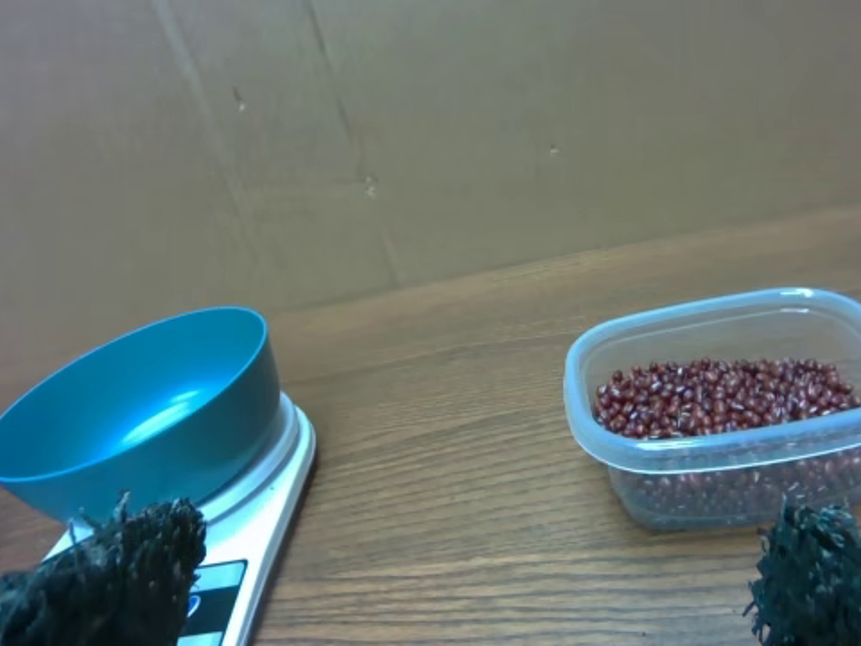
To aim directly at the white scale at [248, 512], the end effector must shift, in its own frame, down.
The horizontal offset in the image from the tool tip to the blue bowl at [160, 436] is 16.7 cm left.
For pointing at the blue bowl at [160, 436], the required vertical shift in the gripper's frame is down.
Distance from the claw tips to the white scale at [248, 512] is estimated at 29.8 cm.
